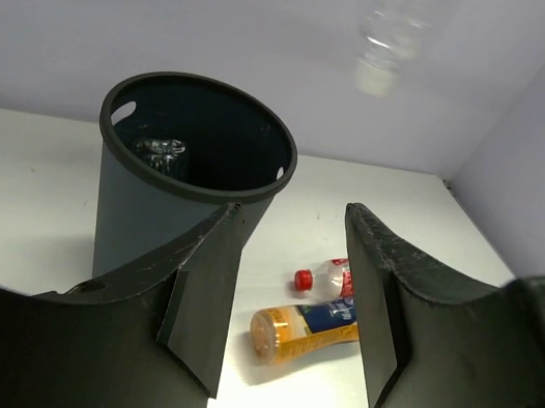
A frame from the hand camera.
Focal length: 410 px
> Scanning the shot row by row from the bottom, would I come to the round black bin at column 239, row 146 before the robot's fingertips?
no
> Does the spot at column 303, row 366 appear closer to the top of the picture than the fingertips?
no
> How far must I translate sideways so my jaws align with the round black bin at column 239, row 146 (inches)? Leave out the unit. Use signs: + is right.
-3.0
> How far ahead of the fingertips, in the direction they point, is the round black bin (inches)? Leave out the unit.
9.5
